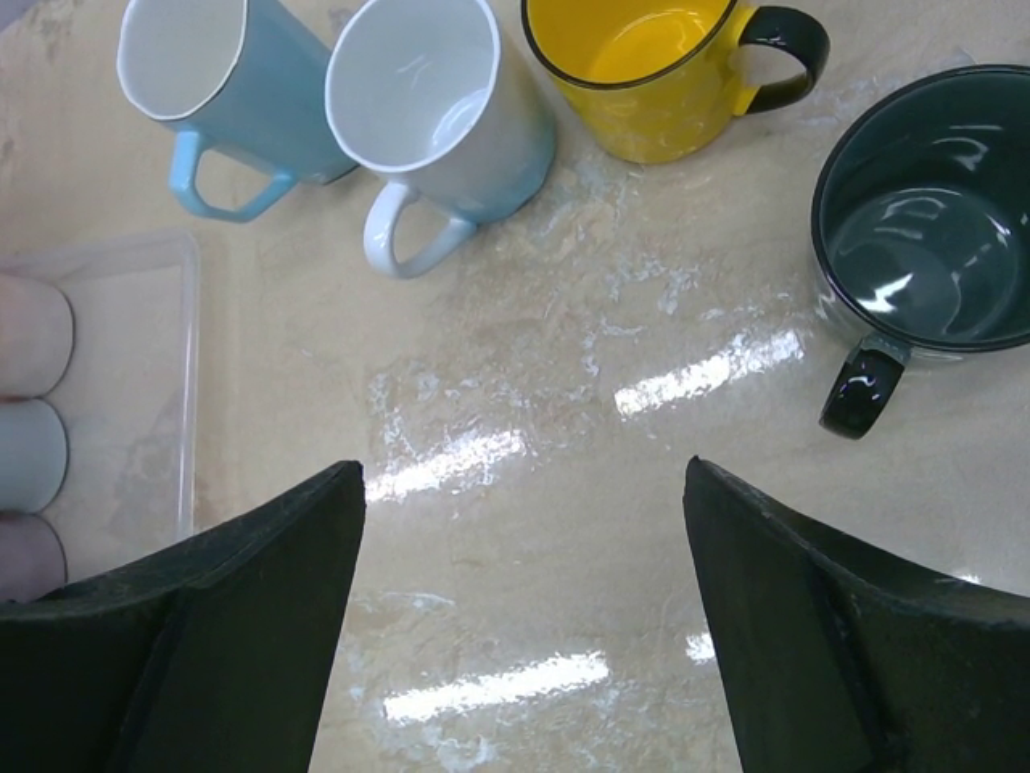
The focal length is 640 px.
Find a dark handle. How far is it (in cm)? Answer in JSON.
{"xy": [871, 374], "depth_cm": 20.8}
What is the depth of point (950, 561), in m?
0.263
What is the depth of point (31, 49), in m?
0.509
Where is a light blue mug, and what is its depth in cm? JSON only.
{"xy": [245, 97], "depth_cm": 28.8}
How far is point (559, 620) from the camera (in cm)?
32.1
